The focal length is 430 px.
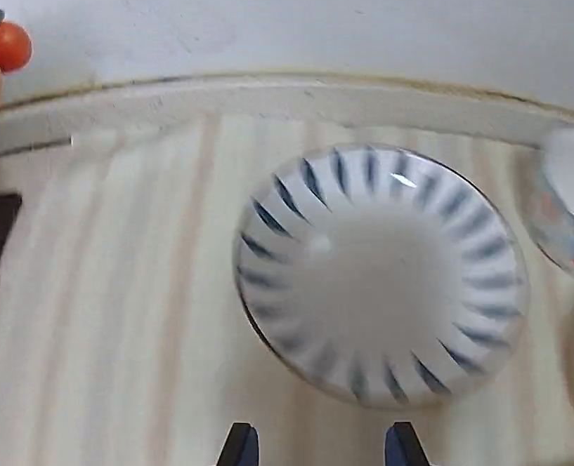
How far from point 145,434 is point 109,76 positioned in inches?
10.91

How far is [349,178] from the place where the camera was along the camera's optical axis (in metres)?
0.307

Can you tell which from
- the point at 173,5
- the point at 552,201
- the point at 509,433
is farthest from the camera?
the point at 173,5

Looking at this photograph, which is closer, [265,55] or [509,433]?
[509,433]

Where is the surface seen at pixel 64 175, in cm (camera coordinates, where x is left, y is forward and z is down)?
(18.9, 33.4, -5.7)

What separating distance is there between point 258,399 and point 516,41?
12.37 inches

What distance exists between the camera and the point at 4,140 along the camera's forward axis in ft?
1.148

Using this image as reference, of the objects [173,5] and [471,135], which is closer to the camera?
[173,5]

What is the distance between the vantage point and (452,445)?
213 mm

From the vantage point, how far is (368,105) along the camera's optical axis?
334 mm

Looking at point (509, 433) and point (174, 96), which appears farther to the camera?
point (174, 96)

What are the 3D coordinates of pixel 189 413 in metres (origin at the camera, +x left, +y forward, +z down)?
(0.058, 0.227, 0.102)

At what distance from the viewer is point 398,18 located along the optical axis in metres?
0.277

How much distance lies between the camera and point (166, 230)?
297mm

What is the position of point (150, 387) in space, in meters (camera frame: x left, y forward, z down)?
(0.083, 0.236, 0.089)

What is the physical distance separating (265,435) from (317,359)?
5.4 centimetres

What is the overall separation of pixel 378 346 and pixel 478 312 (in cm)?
7.3

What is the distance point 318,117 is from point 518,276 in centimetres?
19.8

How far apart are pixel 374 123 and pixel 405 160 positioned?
6.3cm

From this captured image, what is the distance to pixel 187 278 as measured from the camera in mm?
275

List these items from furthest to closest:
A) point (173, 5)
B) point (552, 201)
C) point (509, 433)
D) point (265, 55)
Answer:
point (265, 55) > point (173, 5) > point (552, 201) > point (509, 433)

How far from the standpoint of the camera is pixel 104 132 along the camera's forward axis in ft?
1.162

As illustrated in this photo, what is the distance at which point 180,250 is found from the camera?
288 millimetres
